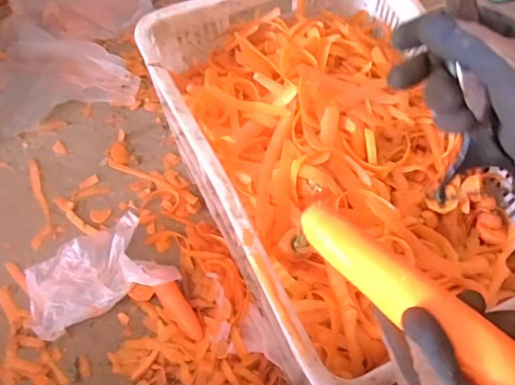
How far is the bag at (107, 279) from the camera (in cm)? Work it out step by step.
Edges: (34, 333), (173, 266)
True span ≈ 23.6 cm
Span in the image = sqrt((173 - 34)^2 + (333 - 266)^2) = 154 px
Focal length ≈ 450 px
Distance from the camera = focal length * true span / span in the image = 450 * 23.6 / 154 = 69.0 cm
